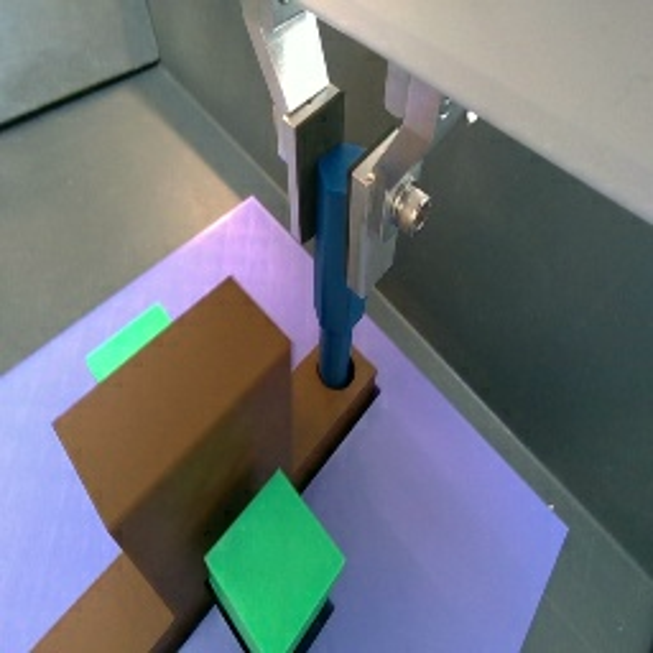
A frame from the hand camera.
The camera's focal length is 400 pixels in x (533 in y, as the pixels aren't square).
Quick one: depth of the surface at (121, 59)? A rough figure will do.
~0.40 metres

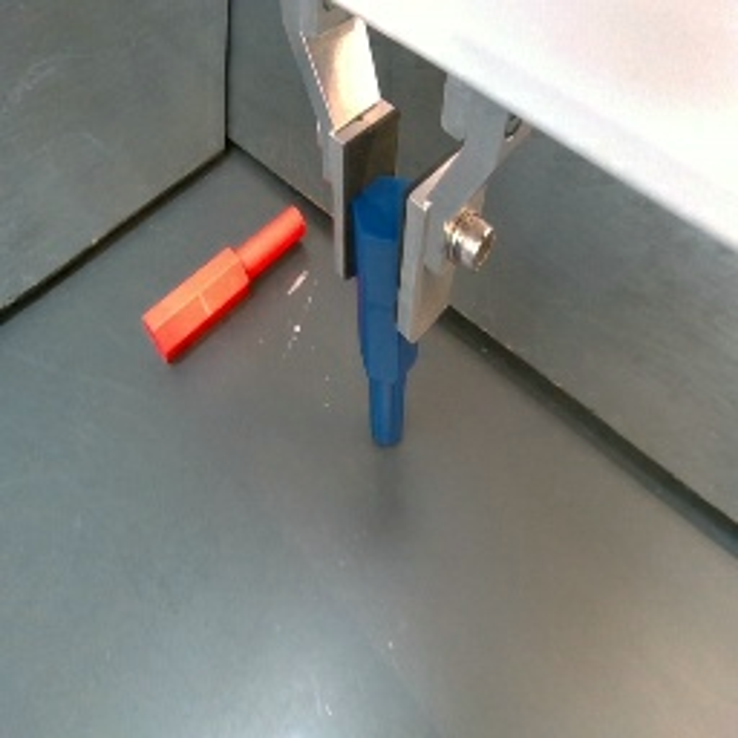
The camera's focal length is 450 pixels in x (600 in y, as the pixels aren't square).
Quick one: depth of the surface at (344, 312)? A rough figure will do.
~0.25 metres

